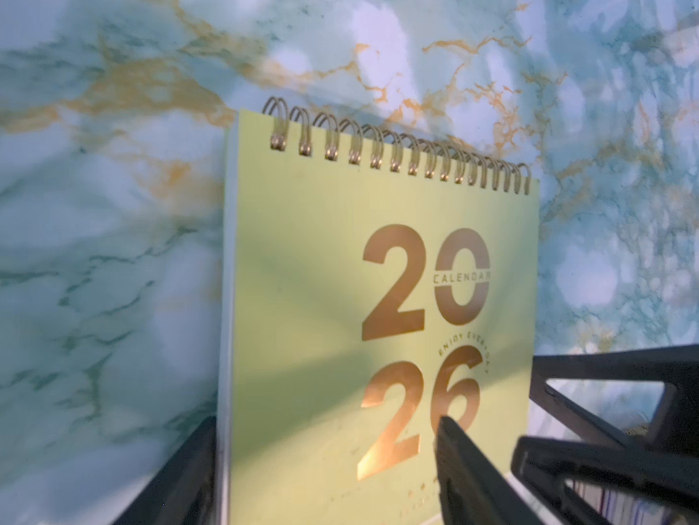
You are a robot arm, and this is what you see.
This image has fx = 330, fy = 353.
Along the tool axis, the yellow-green calendar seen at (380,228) sits beyond the tool tip by 0.04 metres.
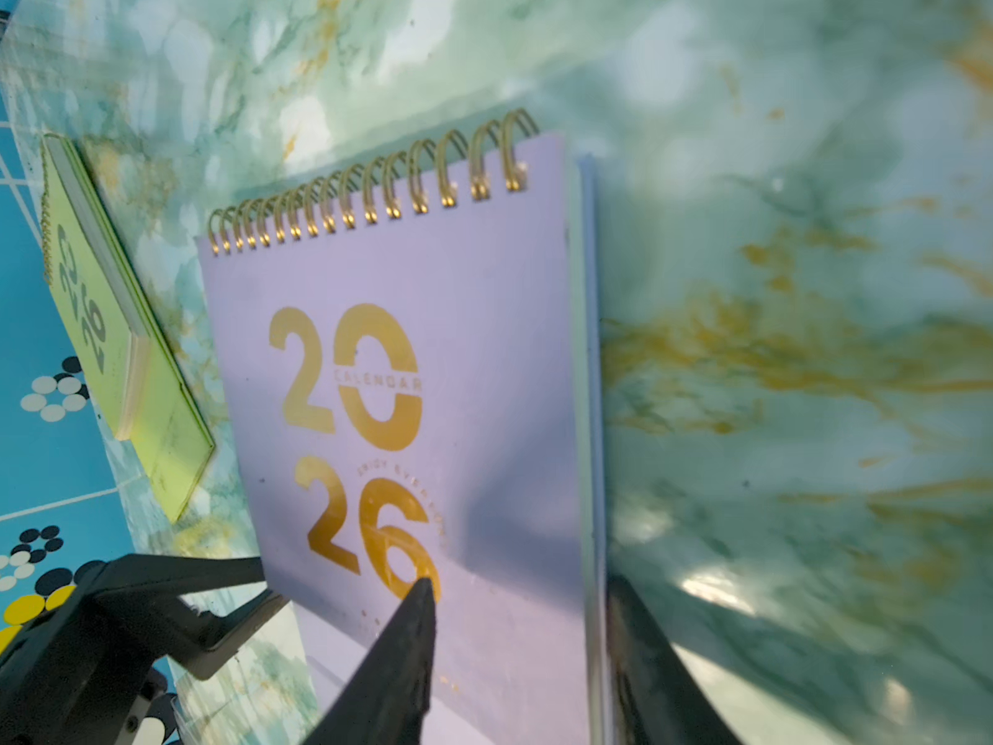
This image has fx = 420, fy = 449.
Along the tool axis, the calendar itself sits beyond the tool tip by 0.04 metres.
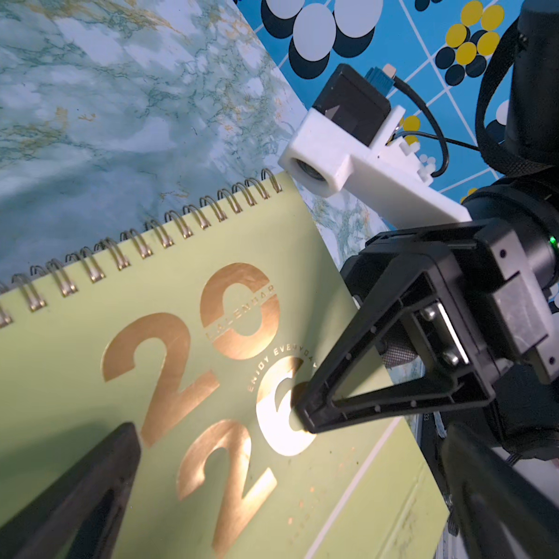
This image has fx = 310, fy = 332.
Along the tool axis, the yellow-green calendar sits beyond the tool tip by 0.04 metres.
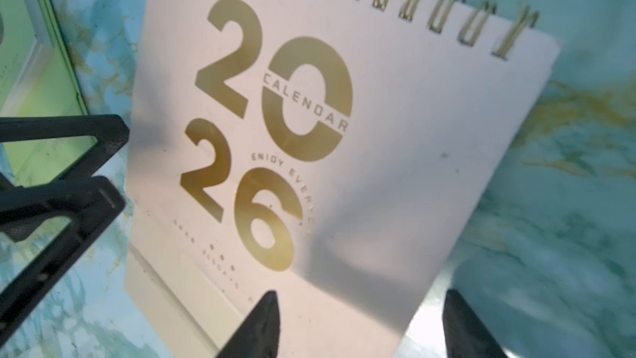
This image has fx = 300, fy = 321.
Along the tool axis, the yellow-green calendar sits beyond the tool tip by 0.14 metres.
